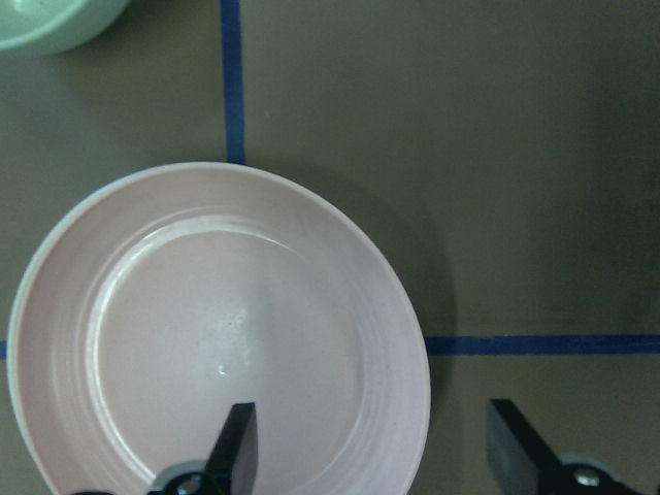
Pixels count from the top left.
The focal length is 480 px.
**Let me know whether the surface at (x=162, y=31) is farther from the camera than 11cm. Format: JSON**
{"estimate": true}

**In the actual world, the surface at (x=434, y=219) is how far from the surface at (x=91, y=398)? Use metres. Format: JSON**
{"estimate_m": 0.202}

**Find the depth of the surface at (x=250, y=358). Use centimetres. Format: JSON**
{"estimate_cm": 24.8}

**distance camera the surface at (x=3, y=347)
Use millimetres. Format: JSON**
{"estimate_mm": 262}

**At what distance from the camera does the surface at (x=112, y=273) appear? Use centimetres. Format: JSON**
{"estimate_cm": 24.5}

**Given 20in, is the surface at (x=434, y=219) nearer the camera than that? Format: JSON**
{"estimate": true}

